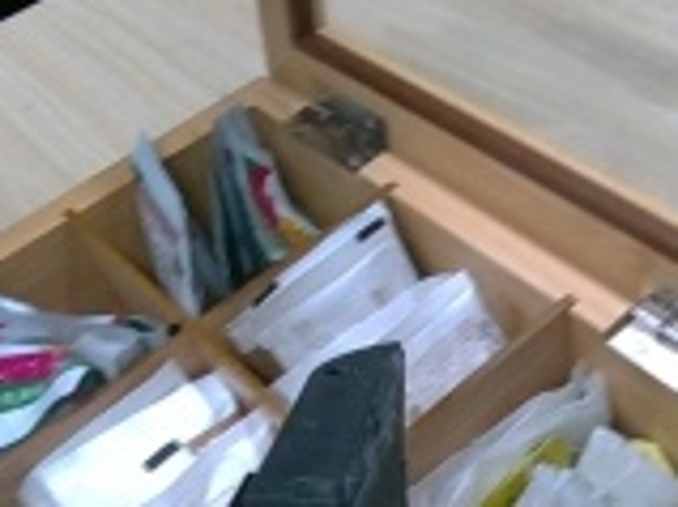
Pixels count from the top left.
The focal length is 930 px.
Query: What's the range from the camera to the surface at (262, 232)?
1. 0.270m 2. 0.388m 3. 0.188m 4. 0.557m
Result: 1
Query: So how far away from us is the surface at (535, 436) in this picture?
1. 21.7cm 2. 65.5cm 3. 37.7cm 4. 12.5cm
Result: 1
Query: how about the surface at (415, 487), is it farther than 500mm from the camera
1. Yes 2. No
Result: 2
